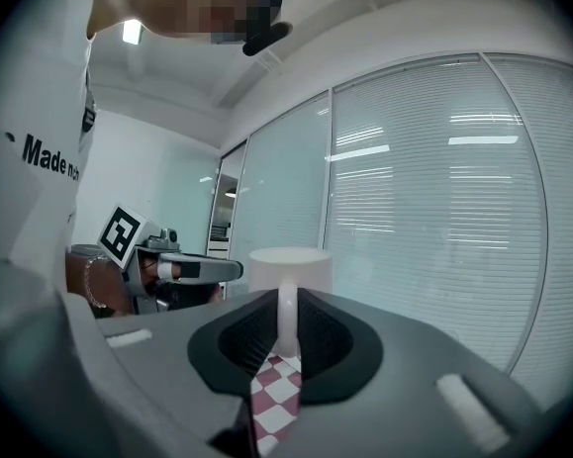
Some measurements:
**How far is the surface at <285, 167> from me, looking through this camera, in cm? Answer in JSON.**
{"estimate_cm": 140.7}

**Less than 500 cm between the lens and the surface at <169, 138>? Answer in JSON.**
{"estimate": true}

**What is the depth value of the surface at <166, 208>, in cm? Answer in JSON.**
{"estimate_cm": 239.9}

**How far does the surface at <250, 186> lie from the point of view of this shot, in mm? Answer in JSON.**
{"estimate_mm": 1826}

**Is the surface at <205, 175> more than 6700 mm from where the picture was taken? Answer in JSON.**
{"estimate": false}

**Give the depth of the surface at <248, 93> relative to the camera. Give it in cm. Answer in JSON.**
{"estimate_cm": 245.6}

